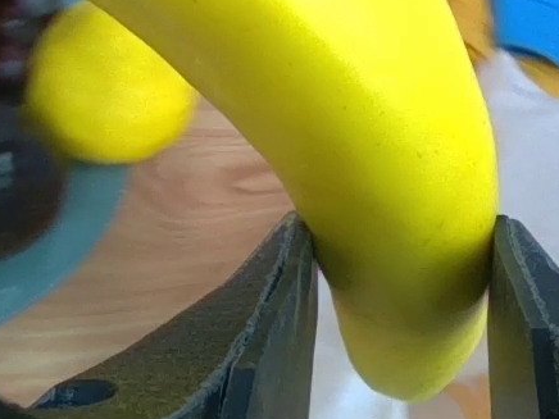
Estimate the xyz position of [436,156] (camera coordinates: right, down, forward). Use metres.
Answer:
(0.022, -0.007, 0.112)

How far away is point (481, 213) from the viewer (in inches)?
4.92

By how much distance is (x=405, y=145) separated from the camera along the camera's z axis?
0.356 feet

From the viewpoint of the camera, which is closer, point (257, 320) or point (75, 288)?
point (257, 320)

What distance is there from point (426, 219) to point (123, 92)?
250 mm

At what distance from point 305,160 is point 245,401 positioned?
0.127 ft

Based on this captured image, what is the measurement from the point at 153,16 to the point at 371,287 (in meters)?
0.057

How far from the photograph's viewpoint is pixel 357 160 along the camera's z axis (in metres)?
0.109

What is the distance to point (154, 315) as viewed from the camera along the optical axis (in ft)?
1.324

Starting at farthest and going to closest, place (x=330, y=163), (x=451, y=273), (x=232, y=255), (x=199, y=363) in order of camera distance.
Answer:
(x=232, y=255)
(x=451, y=273)
(x=330, y=163)
(x=199, y=363)

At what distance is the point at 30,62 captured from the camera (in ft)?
1.188

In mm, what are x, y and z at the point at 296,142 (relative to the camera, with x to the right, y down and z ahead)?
(3, -9, 108)

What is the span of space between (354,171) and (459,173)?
17mm

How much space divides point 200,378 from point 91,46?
0.283 metres

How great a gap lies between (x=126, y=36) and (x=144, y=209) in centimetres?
10.8

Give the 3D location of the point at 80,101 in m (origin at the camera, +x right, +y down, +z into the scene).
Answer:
(-0.079, -0.044, 0.350)

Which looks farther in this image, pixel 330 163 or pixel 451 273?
pixel 451 273

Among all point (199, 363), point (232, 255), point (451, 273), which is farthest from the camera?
point (232, 255)

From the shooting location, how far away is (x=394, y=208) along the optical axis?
11.5 cm

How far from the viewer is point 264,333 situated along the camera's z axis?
9.5cm

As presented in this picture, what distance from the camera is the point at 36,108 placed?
357mm

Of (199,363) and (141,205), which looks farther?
(141,205)

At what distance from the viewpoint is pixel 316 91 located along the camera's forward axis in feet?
0.330
